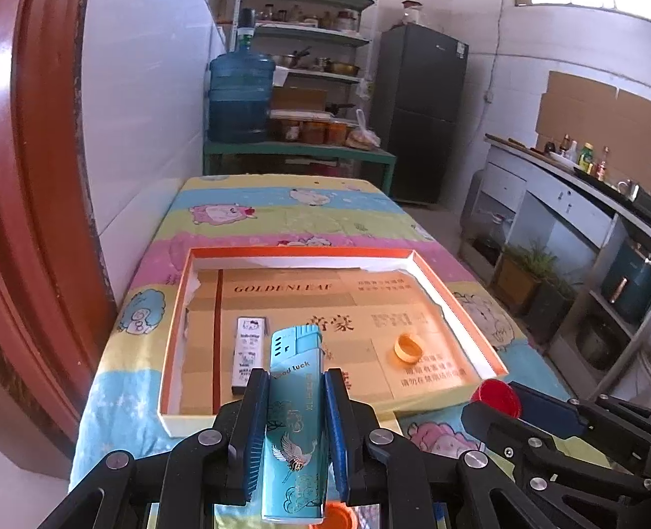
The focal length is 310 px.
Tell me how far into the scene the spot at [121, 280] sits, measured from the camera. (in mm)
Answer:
331 mm.
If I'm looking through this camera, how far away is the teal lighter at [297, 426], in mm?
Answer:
102 mm.
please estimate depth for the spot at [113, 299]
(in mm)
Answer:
303 mm.
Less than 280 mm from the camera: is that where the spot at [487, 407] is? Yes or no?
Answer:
Yes.
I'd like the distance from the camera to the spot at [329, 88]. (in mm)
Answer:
2224 mm.
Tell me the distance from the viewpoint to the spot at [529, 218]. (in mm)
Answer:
1314 mm.
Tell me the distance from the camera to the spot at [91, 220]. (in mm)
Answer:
250 mm.
